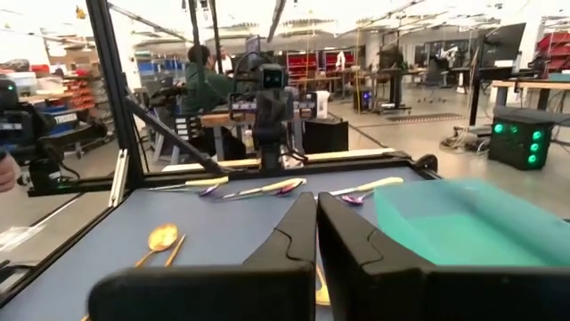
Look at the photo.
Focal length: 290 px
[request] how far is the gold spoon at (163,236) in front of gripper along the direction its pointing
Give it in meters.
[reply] 0.310 m.
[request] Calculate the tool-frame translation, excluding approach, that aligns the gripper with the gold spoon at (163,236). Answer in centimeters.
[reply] Left 21.4 cm, then down 23.5 cm.
